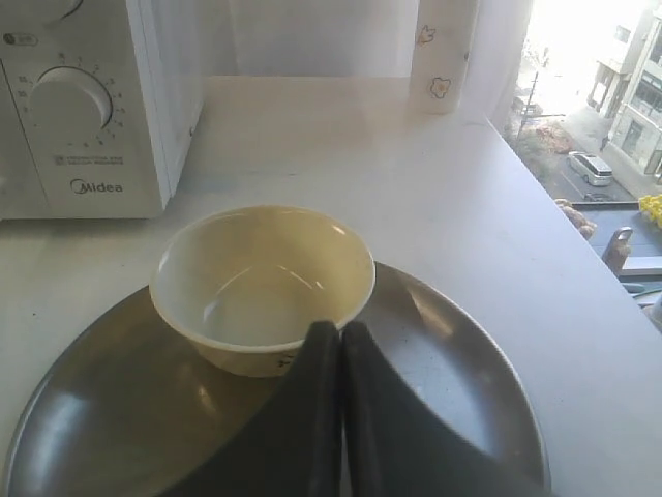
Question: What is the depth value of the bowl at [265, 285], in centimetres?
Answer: 35.5

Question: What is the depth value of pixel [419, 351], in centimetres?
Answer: 32.1

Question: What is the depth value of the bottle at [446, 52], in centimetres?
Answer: 59.1

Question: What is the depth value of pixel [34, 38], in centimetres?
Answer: 31.7

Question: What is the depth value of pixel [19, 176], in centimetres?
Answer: 37.9

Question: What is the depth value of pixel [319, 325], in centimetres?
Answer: 11.4

